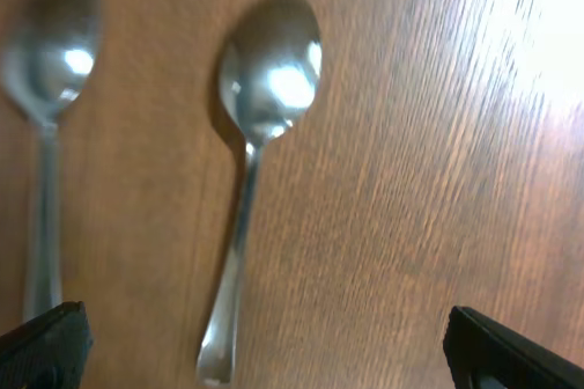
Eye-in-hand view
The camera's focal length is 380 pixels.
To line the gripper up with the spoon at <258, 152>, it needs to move 0.3 cm left.
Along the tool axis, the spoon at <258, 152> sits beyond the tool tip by 9.3 cm.
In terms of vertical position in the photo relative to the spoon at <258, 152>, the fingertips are further down.
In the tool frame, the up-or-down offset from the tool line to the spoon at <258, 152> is 1.3 cm up.
